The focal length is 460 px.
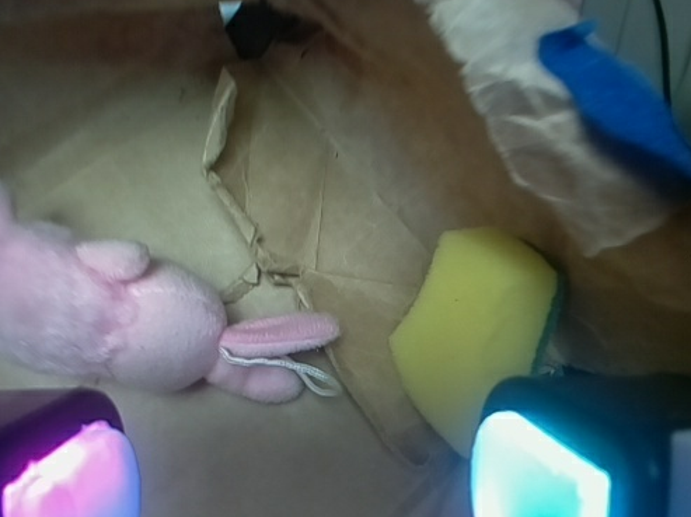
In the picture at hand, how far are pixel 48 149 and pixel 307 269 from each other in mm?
97

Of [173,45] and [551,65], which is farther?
[173,45]

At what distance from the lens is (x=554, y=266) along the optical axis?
0.13 metres

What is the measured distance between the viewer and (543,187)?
0.271 ft

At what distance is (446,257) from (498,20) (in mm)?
70

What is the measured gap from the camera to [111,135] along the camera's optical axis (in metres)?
0.15

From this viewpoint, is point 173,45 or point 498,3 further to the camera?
point 173,45

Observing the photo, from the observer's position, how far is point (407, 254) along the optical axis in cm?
17.0

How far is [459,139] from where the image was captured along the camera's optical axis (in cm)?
15.5

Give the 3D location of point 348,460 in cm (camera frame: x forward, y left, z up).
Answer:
(14.7, -0.1, -6.4)

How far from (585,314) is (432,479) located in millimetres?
72

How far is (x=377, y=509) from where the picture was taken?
146 mm

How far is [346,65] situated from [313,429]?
122mm

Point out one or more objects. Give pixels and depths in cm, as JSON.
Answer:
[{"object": "pink plush bunny", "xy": [104, 314], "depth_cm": 10.3}, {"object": "green sponge", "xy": [478, 320], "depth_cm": 12.5}]

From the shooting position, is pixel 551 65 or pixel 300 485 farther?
pixel 300 485

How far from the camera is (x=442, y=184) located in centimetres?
16.8

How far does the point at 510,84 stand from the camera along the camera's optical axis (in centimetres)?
7.2

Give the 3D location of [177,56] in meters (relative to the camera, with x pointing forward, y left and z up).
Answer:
(0.157, 0.059, 0.072)
